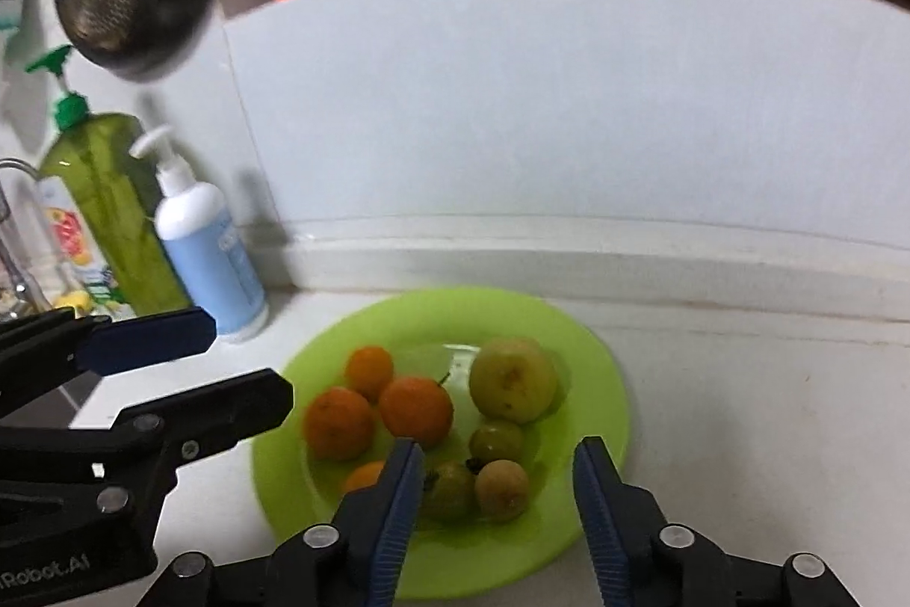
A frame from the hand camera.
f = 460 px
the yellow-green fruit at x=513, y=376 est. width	2 inches
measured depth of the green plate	12 inches
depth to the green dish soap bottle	10 inches
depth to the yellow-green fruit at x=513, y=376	9 inches
